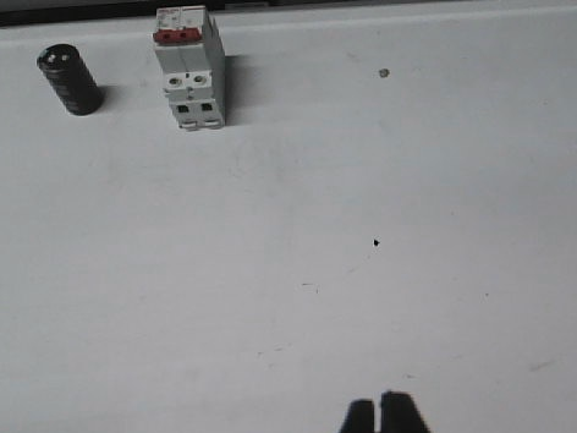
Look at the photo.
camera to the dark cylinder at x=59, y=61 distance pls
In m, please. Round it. ~0.45 metres
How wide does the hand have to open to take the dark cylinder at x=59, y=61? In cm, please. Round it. ~3 centimetres
